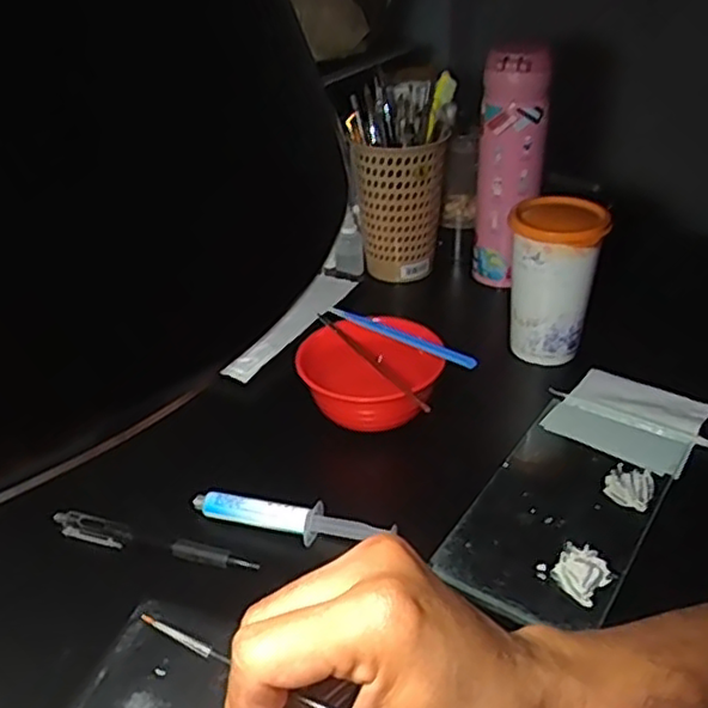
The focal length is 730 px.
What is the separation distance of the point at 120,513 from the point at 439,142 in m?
0.428

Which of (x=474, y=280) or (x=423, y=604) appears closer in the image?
(x=423, y=604)

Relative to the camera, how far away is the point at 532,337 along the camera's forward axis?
1.974ft

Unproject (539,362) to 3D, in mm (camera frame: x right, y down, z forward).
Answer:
(158, 8, 617)

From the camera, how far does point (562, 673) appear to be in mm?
263

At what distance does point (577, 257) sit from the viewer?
0.550 meters

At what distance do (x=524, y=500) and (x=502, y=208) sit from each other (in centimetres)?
31.3

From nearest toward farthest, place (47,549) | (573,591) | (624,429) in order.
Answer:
(573,591) < (47,549) < (624,429)

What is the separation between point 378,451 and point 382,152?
0.915ft

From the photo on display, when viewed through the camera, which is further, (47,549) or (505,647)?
(47,549)

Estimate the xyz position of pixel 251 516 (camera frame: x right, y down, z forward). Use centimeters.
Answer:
(-6.6, 10.4, 46.9)

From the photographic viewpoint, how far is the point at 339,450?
59.8 cm

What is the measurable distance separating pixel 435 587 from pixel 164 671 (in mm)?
194

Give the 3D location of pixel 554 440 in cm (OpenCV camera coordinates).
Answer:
(14.6, 6.3, 53.1)

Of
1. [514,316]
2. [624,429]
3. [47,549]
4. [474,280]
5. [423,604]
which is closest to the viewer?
[423,604]

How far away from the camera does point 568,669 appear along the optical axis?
26.9 centimetres

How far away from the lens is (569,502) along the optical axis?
1.550 feet

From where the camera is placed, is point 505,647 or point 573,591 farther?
point 573,591

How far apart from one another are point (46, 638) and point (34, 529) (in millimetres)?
89

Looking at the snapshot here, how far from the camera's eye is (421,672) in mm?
230

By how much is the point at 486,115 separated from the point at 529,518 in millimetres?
377

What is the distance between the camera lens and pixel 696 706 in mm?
274

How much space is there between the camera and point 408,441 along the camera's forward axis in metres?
0.586
